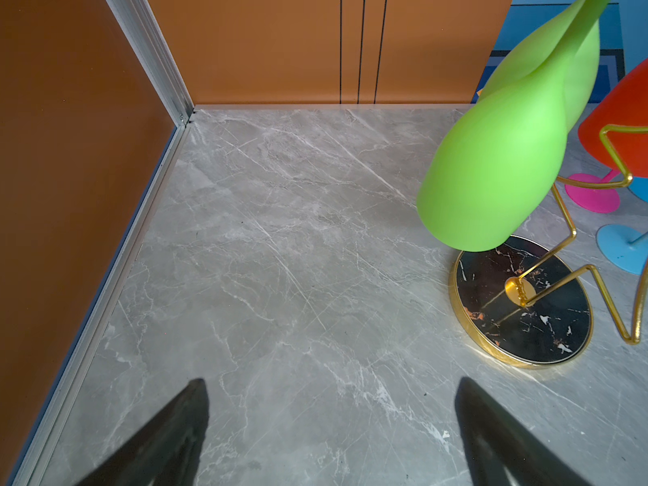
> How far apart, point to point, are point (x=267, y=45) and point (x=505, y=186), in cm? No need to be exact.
Around 50 cm.
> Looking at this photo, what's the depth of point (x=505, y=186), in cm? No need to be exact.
Around 16 cm.
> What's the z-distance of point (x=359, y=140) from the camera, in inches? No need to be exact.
Around 19 in.
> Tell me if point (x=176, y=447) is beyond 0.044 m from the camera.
Yes.
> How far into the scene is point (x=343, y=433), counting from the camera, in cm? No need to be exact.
Around 28 cm.
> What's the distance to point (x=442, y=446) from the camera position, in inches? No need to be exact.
Around 11 in.
